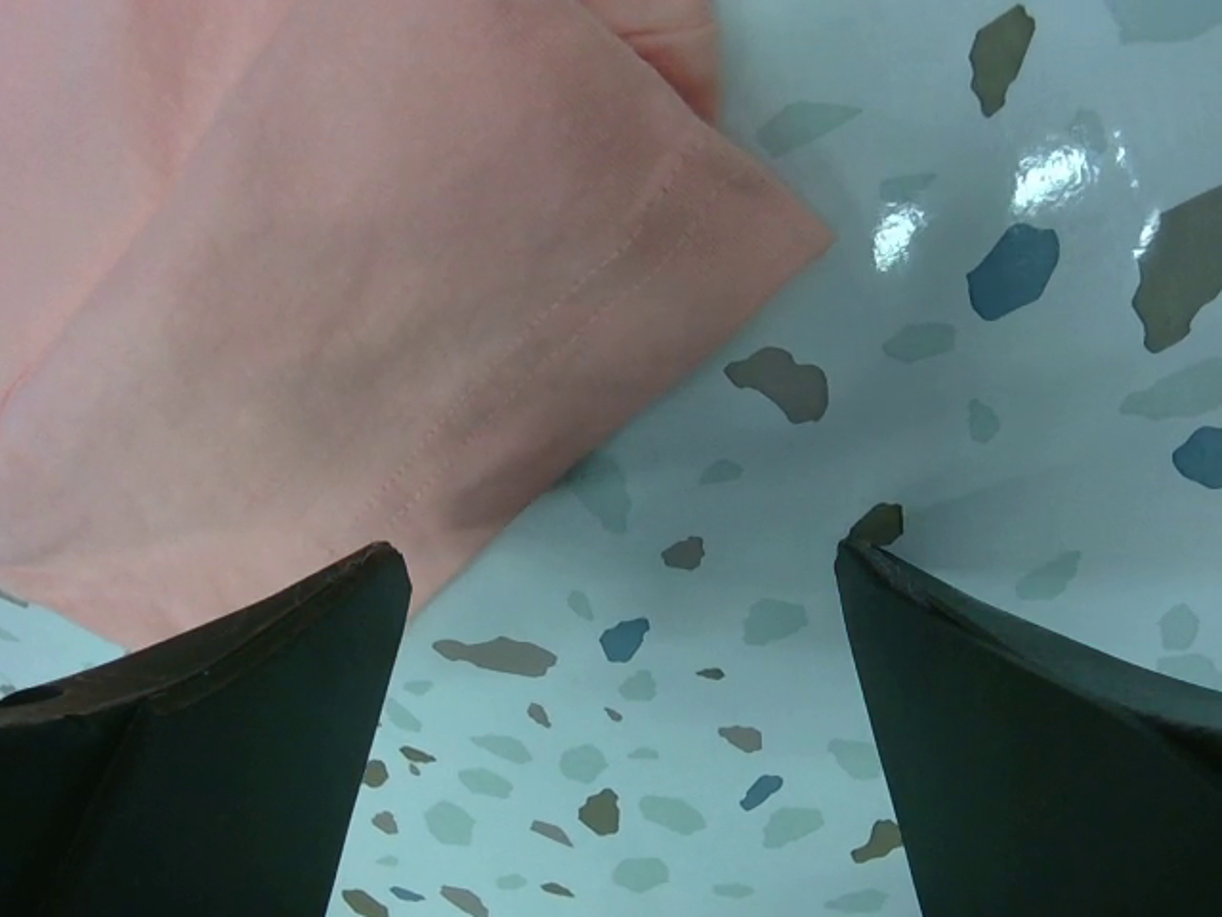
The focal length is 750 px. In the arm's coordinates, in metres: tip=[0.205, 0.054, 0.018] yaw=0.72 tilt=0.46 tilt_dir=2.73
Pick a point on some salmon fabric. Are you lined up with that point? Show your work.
Salmon fabric: at (350, 262)
Going straight down, the gripper lands at: (629, 534)
Error right in the image ≈ -0.051 m
Error up in the image ≈ 0.055 m
Image right, in the arm's axes = (cos(yaw), sin(yaw)) = (cos(0.72), sin(0.72)) = (0.752, 0.659)
Image up, in the arm's axes = (-sin(yaw), cos(yaw)) = (-0.659, 0.752)
Move = error right × image right + error up × image up = -0.051 × (0.752, 0.659) + 0.055 × (-0.659, 0.752) = (-0.075, 0.008) m
Goal = tip + move = (0.205, 0.054) + (-0.075, 0.008) = (0.130, 0.062) m
Length of the move = √((-0.075)² + 0.008²) = 0.075 m
Lined up (within 0.02 m)? 0.075 ≥ 0.02, so no
